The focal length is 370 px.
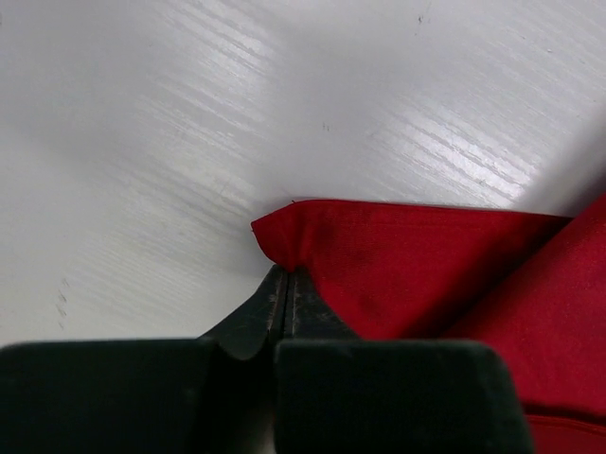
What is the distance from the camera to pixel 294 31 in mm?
117

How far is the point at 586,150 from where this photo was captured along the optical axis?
0.130 metres

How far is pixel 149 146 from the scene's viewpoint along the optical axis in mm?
133

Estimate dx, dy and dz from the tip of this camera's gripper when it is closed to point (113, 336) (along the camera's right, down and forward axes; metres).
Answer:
(-0.081, 0.031, 0.017)

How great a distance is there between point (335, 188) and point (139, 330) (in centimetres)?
10.8

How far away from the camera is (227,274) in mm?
152

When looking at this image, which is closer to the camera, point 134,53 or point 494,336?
point 134,53

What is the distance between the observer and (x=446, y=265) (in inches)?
5.63

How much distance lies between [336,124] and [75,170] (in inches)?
3.86

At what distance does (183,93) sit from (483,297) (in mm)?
137

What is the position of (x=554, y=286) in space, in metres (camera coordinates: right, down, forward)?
(0.093, 0.020, 0.137)

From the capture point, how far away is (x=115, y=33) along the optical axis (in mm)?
119

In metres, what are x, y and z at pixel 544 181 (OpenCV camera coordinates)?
(0.088, -0.019, 0.134)

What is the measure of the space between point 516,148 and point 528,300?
5.8 cm

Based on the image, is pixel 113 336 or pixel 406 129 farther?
pixel 113 336

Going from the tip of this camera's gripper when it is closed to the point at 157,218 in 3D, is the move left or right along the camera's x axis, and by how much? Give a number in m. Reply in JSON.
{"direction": "left", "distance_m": 0.052}

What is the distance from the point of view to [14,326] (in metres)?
0.165

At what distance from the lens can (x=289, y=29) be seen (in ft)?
0.385

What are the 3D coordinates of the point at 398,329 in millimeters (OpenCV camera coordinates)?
(39, 41, 155)

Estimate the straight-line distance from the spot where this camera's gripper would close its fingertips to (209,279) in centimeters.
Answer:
3.4

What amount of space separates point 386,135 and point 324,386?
0.112 meters

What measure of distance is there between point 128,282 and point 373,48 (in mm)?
131

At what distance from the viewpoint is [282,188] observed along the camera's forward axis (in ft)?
0.452

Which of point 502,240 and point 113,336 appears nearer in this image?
point 502,240

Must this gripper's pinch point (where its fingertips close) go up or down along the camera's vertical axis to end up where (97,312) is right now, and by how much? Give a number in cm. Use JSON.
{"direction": "down", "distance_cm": 1.9}
